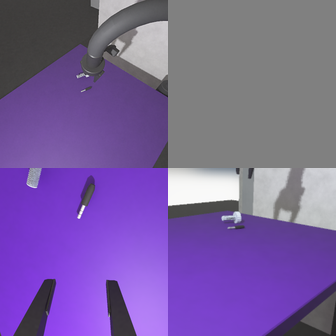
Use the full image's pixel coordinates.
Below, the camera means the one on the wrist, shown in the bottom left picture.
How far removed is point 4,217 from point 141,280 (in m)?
0.346

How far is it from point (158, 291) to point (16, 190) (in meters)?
0.374

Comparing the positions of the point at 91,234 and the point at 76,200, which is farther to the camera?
the point at 91,234

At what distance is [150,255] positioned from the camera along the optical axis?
31.4cm

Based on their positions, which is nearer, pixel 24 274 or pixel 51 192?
pixel 51 192

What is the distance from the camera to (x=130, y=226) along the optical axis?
29.9cm

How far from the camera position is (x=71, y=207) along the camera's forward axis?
1.038 ft

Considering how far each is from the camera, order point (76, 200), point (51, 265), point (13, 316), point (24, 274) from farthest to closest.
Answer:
point (13, 316) > point (24, 274) > point (51, 265) > point (76, 200)

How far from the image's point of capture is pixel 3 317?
59.7 cm

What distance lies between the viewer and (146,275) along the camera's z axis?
1.105 ft

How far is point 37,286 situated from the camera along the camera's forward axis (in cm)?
45.7

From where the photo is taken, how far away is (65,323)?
50.0cm

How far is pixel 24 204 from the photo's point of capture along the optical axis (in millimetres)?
344

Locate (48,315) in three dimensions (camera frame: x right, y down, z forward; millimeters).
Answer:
(-112, 204, 508)

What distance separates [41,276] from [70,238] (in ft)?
0.502

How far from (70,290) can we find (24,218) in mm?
212

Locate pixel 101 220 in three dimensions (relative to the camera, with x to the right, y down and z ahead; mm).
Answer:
(35, -61, 310)

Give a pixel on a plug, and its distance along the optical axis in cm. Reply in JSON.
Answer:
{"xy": [87, 198], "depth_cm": 28.6}
